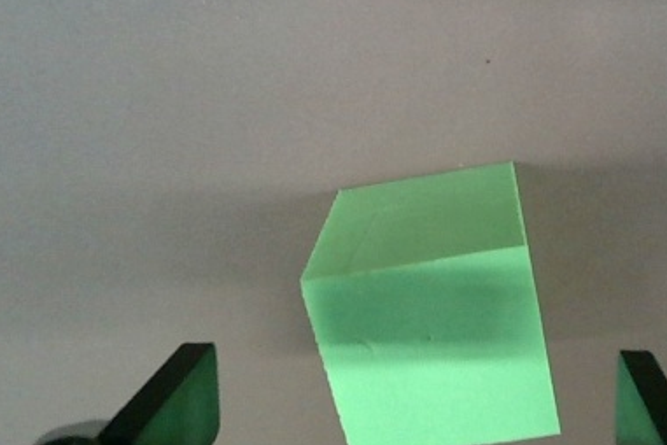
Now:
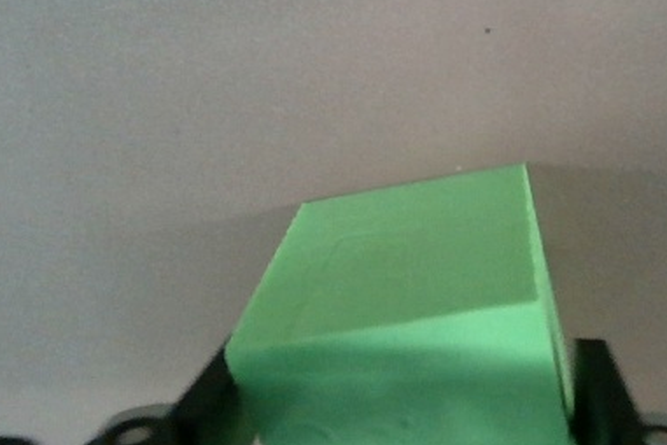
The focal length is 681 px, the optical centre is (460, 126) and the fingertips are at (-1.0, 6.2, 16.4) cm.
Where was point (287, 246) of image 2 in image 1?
[333, 217]
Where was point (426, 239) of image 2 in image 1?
[439, 212]
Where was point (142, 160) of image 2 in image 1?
[213, 150]
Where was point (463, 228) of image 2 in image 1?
[466, 205]
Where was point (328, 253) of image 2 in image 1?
[367, 220]
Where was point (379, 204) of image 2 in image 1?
[399, 190]
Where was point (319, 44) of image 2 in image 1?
[359, 66]
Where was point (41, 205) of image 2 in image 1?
[128, 183]
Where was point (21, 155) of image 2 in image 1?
[117, 141]
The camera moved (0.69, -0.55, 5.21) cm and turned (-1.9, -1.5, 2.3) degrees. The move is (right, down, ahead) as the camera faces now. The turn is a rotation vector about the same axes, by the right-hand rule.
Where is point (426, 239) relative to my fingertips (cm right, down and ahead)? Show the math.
In image 1: (439, 212)
Lens distortion: small
With the camera's turn undone = (439, 212) rotated by (1.9, 1.5, -2.3) degrees = (460, 190)
Disparity in y = 190 - 239 = -49 px
Pixels from centre = 190 - 126 = 64 px
Depth = (focal length × move down - pixels from centre × move ahead) / disparity = (681 × (-0.55) - 64 × 5.21) / (-49) = (-374.55 - 333.44) / (-49) = -707.99 / (-49) = 14.4 cm
Right of the camera = (x - centre x) × depth / focal length = (426 - 460) × 14.4 / 681 = -0.7 cm
Down from the camera = (y - centre y) × depth / focal length = (239 - 126) × 14.4 / 681 = 2.4 cm
Offset = (right, down, depth) - fingertips = (-0.7, 2.4, 14.4) - (-1.0, 6.2, 16.4) = (0.3, -3.8, -2.0) cm
Would closing now pinch that exact spot? no
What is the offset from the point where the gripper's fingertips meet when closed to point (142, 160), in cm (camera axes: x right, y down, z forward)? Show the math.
In image 1: (213, 150)
Lens distortion: small
With the camera's turn undone = (213, 150) rotated by (1.9, 1.5, -2.3) degrees = (234, 137)
Disparity in x = 234 - 142 = 92 px
Pixels from centre = 234 - 460 = -226 px
Depth = (focal length × move right - pixels from centre × move ahead) / disparity = (681 × 0.69 - (-226) × 5.21) / 92 = (469.89 - (-1177.46)) / 92 = 1647.35 / 92 = 17.9 cm
Right of the camera = (x - centre x) × depth / focal length = (142 - 460) × 17.9 / 681 = -8.4 cm
Down from the camera = (y - centre y) × depth / focal length = (160 - 126) × 17.9 / 681 = 0.9 cm
Offset = (right, down, depth) - fingertips = (-8.4, 0.9, 17.9) - (-1.0, 6.2, 16.4) = (-7.4, -5.3, 1.5) cm
Would closing now pinch that exact spot? no
